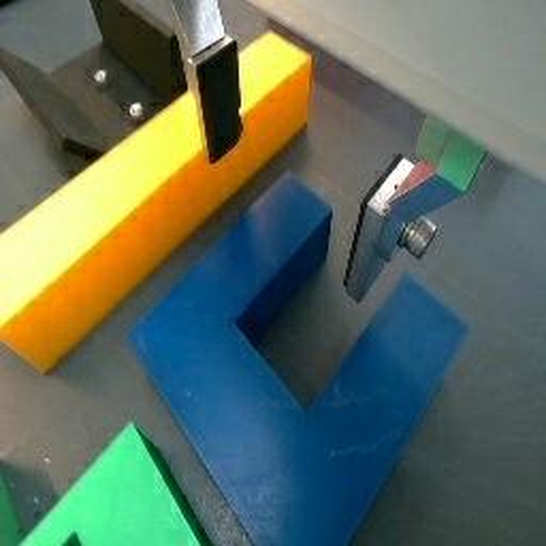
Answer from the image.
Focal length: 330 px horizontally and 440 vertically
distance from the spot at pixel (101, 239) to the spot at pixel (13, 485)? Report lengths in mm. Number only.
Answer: 88
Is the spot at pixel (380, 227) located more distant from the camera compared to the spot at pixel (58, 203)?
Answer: nope
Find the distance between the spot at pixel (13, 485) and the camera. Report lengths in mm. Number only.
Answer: 144
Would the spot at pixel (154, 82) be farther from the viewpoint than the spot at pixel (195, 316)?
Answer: yep
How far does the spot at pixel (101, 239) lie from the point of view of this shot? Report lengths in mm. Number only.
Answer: 155
